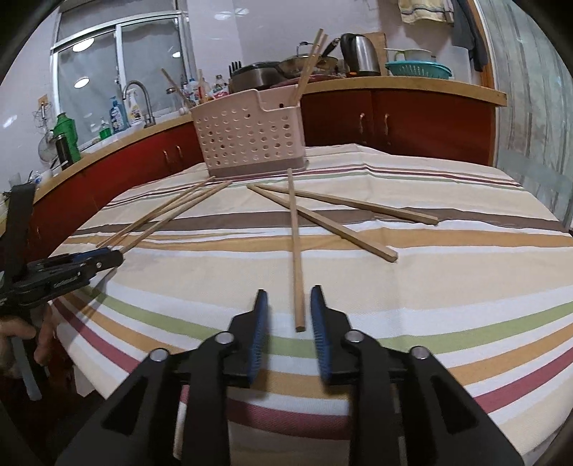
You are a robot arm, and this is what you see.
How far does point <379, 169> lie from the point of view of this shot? Approx. 11.7 inches.
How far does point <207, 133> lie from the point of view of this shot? Approx. 12.9 inches.
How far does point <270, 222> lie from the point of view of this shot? Approx. 8.5 inches.
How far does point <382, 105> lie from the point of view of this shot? Approx. 20.6 inches.
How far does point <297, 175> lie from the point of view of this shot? Approx. 12.7 inches.
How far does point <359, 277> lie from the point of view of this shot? Approx. 5.5 inches.
